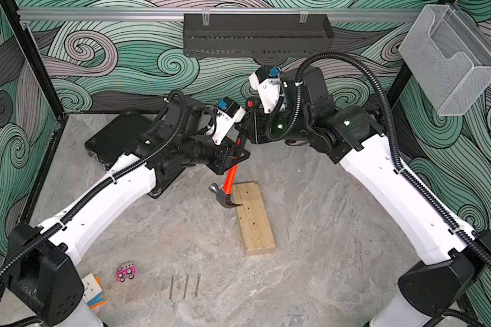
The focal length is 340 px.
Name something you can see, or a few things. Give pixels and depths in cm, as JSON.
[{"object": "wooden block with nails", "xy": [257, 236], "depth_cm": 89.1}]
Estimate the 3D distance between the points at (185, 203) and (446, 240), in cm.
67.9
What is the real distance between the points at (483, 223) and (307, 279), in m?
0.451
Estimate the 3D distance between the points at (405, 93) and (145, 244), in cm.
97.4
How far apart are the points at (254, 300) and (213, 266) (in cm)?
12.8
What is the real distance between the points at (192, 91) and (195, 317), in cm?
71.4
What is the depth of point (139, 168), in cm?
52.8
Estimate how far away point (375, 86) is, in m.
0.439
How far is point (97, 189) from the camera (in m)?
0.500
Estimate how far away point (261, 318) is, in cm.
80.2
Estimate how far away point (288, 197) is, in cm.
101.5
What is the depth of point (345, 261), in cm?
88.6
